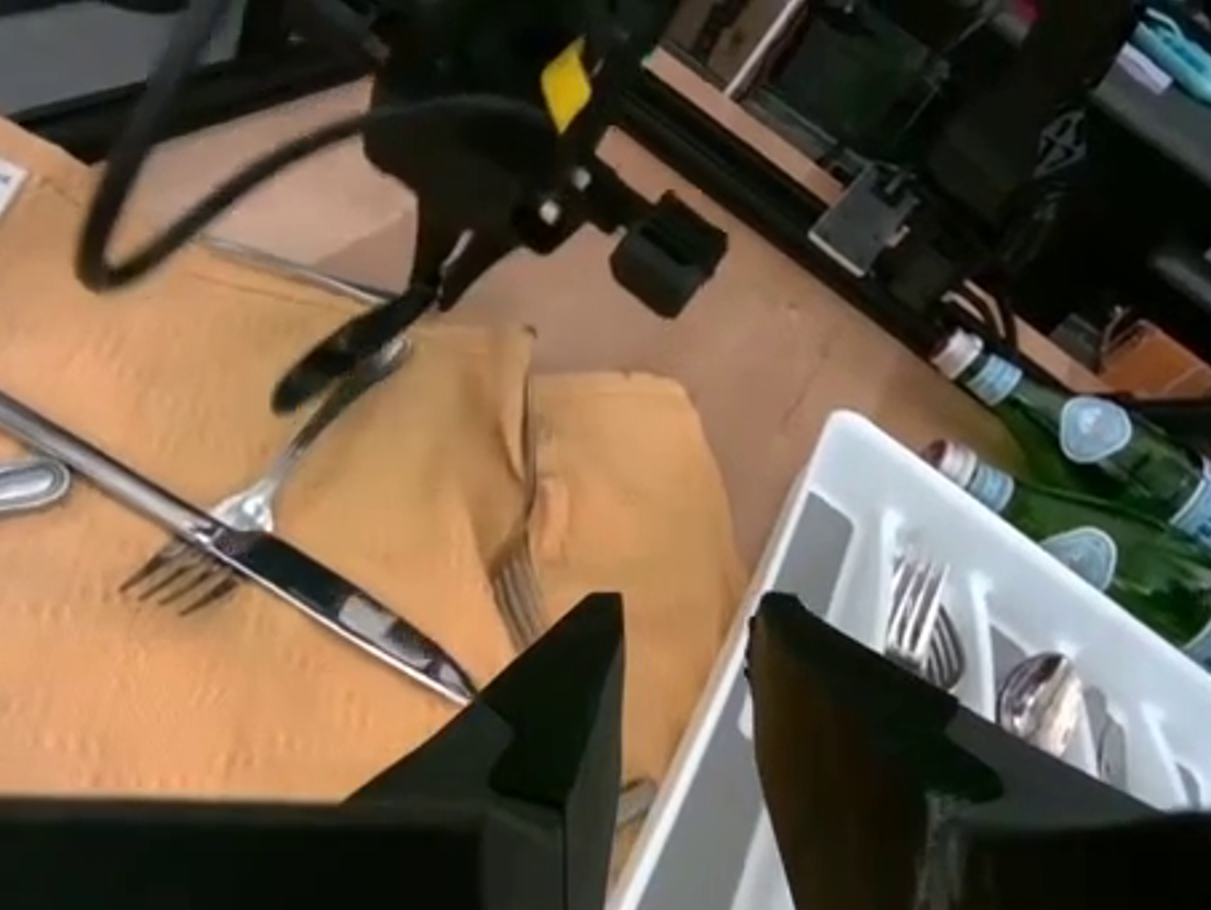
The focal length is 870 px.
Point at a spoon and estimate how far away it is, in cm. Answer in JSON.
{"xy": [1038, 708], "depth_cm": 39.7}
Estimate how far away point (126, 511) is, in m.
0.299
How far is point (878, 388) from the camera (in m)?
0.579
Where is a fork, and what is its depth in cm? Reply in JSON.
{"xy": [180, 580], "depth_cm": 29.1}
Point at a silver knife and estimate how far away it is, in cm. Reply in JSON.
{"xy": [262, 556], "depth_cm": 30.9}
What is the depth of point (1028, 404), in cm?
56.3
